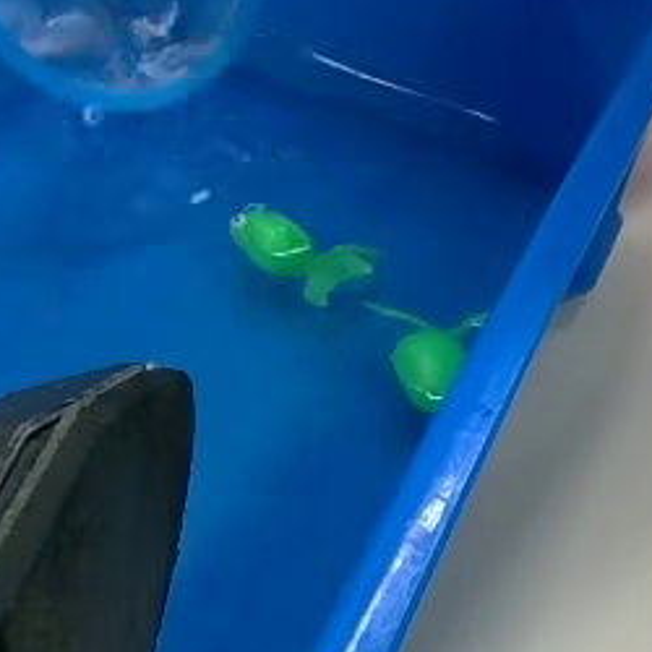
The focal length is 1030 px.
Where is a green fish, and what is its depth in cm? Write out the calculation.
Pixel: (280, 246)
Endpoints: (231, 233), (352, 281)
Size in the image = √((352 - 231)² + (281 - 233)²) = 130 px
True size ≈ 3.3 cm
Distance from the camera = focal length · true size / size in the image = 1030 · 3.3 / 130 = 26.1 cm
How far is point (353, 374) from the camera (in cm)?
25.4
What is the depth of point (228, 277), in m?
0.260
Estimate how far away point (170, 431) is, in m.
0.092
